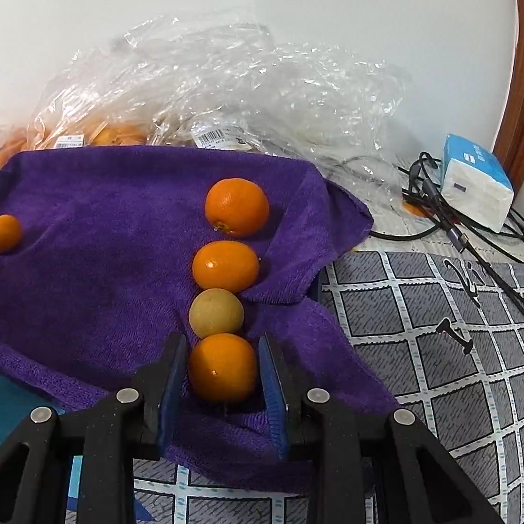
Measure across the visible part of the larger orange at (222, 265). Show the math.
True span: about 3.6 cm
Opposite edges: (193, 261), (259, 270)
Span in the image = sqrt((259 - 193)^2 + (270 - 261)^2) = 67 px
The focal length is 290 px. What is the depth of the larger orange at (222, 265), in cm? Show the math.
Distance from the camera = focal length * true span / span in the image = 290 * 3.6 / 67 = 15.6 cm
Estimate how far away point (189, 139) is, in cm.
24.9
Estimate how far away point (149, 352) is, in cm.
14.1
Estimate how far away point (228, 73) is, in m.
0.26
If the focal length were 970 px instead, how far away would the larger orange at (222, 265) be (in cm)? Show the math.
Distance from the camera = focal length * true span / span in the image = 970 * 3.6 / 67 = 52.1 cm
